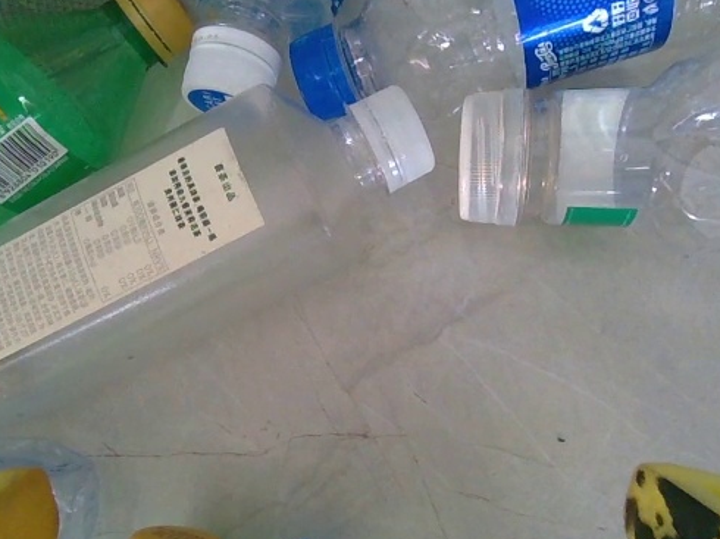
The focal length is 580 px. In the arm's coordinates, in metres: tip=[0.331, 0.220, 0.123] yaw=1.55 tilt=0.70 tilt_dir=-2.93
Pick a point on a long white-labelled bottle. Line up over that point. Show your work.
Long white-labelled bottle: pixel (237, 210)
Spot straight below the gripper: (398, 449)
Offset right in the image ≈ -0.037 m
Offset up in the image ≈ 0.069 m
Image right, in the arm's axes = (cos(yaw), sin(yaw)) = (cos(1.55), sin(1.55)) = (0.021, 1.000)
Image up, in the arm's axes = (-sin(yaw), cos(yaw)) = (-1.000, 0.021)
Move = offset right * image right + offset up * image up = -0.037 * (0.021, 1.000) + 0.069 * (-1.000, 0.021) = (-0.070, -0.036) m
New position = tip + move = (0.331, 0.220) + (-0.070, -0.036) = (0.261, 0.184) m
Length of the move = sqrt((-0.070)^2 + (-0.036)^2) = 0.079 m
Already lined up (within 0.02 m)? 0.079 >= 0.02, so no
